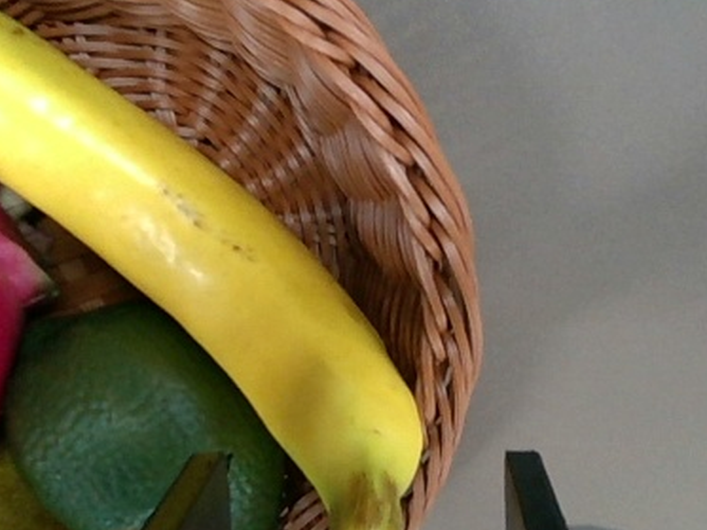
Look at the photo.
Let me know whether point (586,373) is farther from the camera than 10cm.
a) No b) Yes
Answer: b)
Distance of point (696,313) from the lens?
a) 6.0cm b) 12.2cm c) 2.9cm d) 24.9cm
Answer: d)
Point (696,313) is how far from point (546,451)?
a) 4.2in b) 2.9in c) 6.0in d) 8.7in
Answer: b)
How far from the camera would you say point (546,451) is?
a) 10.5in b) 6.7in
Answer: a)
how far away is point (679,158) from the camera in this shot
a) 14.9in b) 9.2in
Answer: b)
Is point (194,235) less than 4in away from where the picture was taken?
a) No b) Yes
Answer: a)
